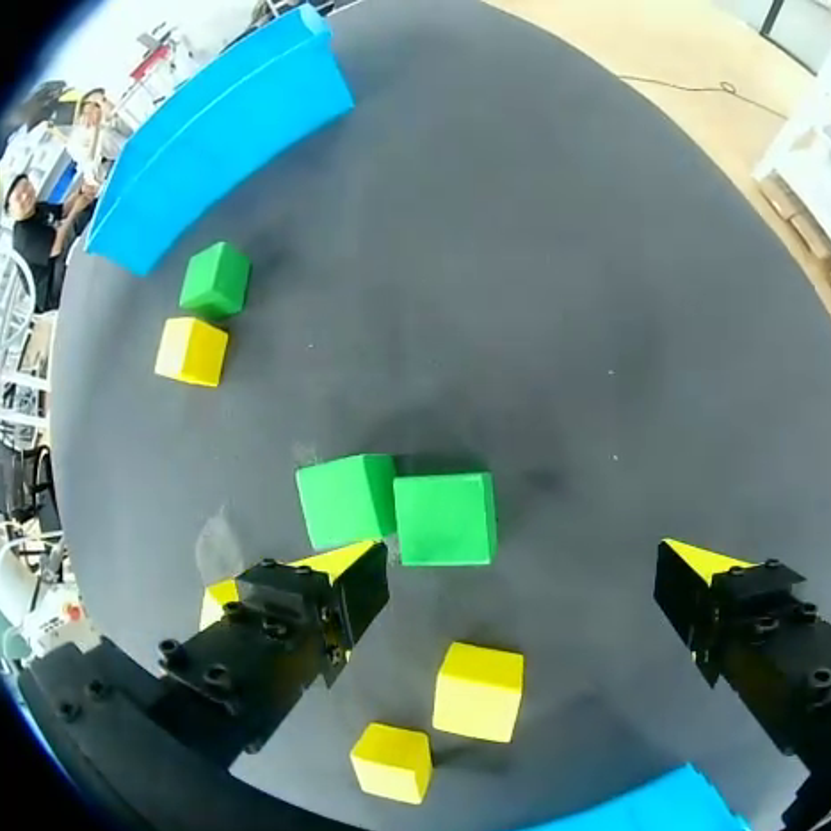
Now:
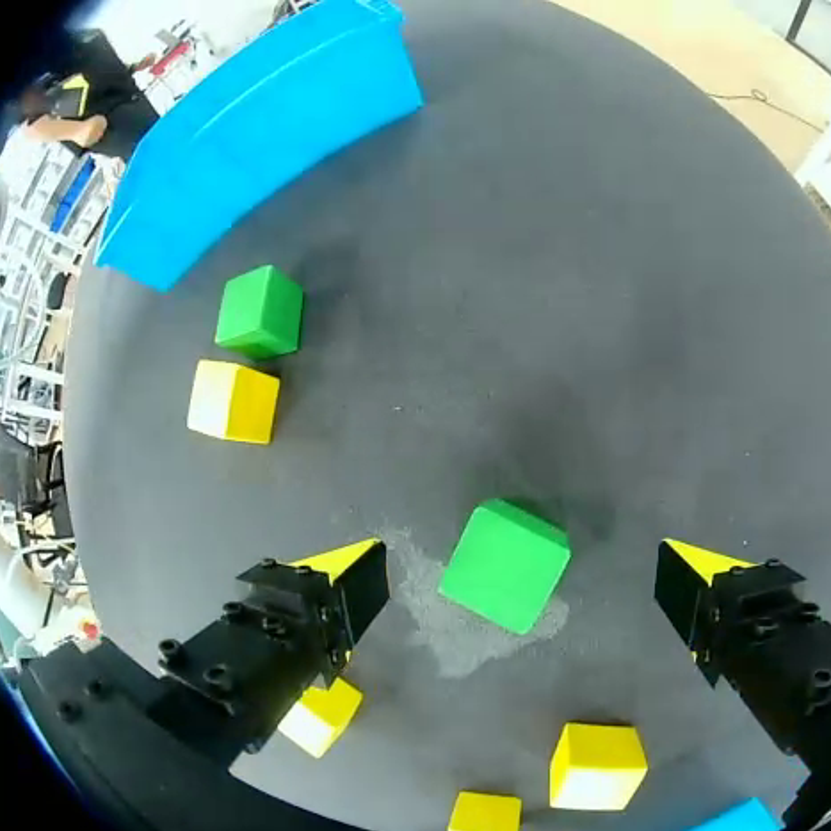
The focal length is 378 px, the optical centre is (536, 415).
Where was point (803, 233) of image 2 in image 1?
[690, 182]
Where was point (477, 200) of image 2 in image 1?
[389, 179]
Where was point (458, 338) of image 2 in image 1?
[361, 288]
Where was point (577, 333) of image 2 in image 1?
[454, 275]
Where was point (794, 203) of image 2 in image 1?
[684, 158]
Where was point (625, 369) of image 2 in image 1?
[493, 301]
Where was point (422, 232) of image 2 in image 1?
[344, 208]
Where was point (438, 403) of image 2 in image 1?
[343, 339]
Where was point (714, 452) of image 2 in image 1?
[577, 371]
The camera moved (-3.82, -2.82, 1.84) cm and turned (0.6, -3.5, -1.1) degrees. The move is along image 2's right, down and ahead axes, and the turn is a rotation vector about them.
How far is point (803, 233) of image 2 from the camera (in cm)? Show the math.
Match in image 1: (690, 182)
Lens distortion: too large to triangulate
Estimated depth ~ 13.2 cm
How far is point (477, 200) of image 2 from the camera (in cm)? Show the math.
Match in image 1: (389, 179)
Lens distortion: too large to triangulate
Estimated depth ~ 14.3 cm
